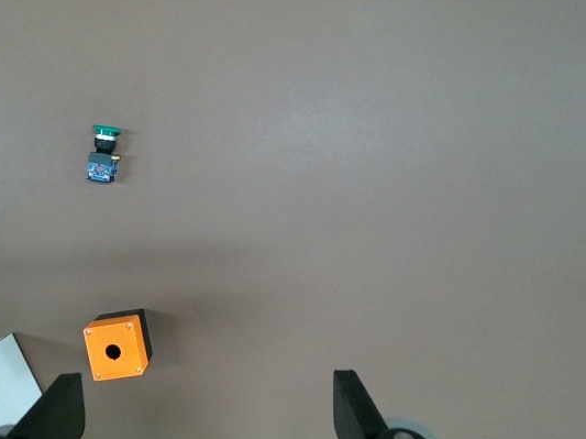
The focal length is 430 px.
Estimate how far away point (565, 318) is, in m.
0.625
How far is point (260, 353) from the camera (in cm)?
64.9
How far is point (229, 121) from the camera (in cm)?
61.2
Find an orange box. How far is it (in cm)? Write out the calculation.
Pixel: (118, 342)
Edge pixels: (87, 350), (150, 340)
Apparent size = sqrt((150 - 87)^2 + (350 - 340)^2) = 64 px
True size: about 8.9 cm
Depth = focal length * true size / apparent size = 430 * 8.9 / 64 = 59.8 cm
